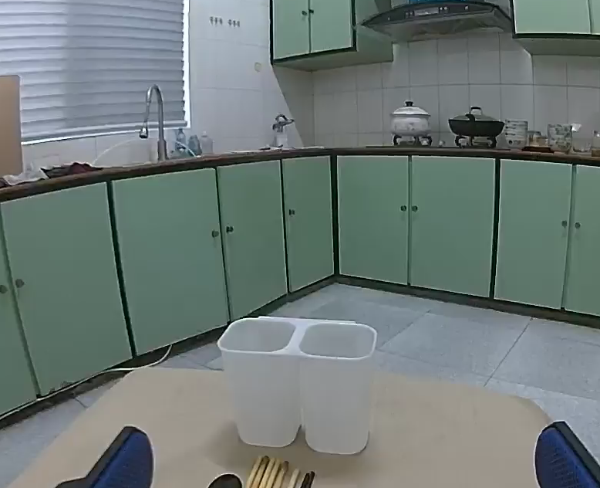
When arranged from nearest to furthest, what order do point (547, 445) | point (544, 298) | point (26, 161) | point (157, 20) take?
point (547, 445), point (26, 161), point (544, 298), point (157, 20)

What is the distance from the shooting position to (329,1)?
2.567 m

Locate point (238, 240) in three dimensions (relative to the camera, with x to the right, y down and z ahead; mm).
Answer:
(-272, -17, 2095)

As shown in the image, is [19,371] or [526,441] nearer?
[526,441]

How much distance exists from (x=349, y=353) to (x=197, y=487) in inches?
8.14

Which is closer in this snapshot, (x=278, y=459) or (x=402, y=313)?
(x=278, y=459)

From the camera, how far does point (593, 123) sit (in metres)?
2.161

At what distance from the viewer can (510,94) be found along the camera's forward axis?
7.973ft

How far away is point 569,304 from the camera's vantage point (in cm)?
192.8

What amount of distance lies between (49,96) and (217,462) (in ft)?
6.567

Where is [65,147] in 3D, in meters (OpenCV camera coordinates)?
(-1.080, -0.463, 1.971)

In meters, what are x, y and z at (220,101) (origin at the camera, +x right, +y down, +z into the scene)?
(-0.466, -0.830, 2.657)

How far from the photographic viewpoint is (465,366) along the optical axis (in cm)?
164.5

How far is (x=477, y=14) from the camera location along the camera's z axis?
2046 mm

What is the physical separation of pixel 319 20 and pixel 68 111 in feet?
5.028

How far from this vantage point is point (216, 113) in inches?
104.01

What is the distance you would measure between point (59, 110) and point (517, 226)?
218.1 centimetres

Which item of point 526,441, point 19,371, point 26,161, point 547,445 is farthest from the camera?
point 26,161

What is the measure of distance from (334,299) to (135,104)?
4.744 ft

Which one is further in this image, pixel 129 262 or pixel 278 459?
pixel 129 262

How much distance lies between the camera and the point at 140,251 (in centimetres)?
172.9

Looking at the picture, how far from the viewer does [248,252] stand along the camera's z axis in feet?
7.089

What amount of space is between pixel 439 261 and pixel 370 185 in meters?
0.546
